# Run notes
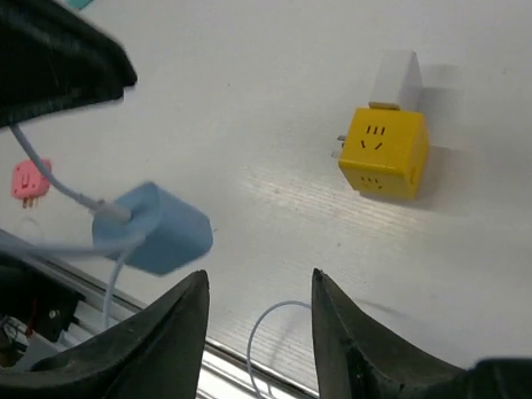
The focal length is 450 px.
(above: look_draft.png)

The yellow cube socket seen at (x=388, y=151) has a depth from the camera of 37.0 cm.
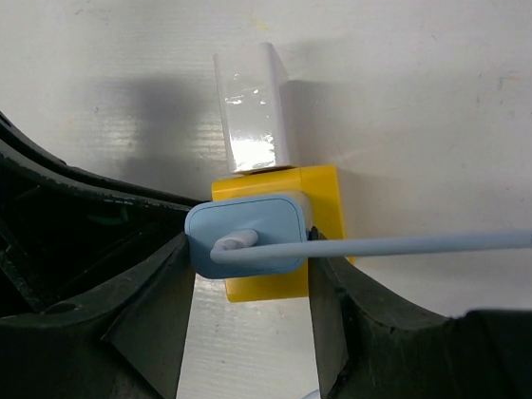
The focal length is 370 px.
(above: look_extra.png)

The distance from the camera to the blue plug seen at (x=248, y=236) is 12.7 cm.
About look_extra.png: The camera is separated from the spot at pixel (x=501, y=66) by 18.7 cm.
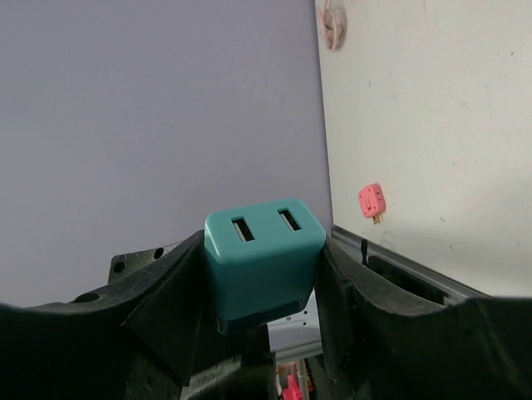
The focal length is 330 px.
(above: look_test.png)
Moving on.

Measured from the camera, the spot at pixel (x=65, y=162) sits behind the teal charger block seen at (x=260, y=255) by 58.8 cm.
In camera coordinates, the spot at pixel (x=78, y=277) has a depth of 72.1 cm.
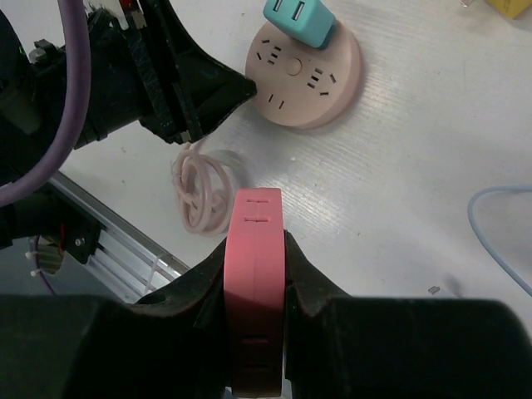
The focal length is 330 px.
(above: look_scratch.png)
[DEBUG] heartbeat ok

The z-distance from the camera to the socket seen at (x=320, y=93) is 27.5 cm.
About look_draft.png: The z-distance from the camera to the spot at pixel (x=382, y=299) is 40.4 cm.
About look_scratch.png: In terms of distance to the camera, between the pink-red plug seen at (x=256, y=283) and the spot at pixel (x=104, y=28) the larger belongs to the spot at pixel (x=104, y=28).
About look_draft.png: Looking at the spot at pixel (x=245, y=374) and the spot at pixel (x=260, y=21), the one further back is the spot at pixel (x=260, y=21).
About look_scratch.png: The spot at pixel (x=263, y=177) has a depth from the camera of 33.6 cm.
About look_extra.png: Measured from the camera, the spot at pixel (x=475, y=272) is 19.9 cm away.
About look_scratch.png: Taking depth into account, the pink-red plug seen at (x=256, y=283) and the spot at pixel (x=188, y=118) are 18.0 cm apart.
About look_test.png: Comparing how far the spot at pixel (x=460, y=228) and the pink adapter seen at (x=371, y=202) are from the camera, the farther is the pink adapter seen at (x=371, y=202).
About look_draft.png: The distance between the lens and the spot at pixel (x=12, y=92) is 12.9 cm.
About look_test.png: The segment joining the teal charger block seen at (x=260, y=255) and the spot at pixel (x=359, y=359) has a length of 4.3 cm.
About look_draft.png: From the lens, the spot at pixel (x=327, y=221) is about 44.7 cm away.
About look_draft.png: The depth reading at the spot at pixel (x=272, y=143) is 50.0 cm.
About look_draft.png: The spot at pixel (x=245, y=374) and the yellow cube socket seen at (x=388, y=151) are 26.0 cm apart.
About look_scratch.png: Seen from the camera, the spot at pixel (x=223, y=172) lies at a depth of 35.0 cm.
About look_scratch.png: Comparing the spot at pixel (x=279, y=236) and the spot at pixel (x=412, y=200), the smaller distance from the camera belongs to the spot at pixel (x=279, y=236).
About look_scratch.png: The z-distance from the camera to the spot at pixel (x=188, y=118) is 23.8 cm.
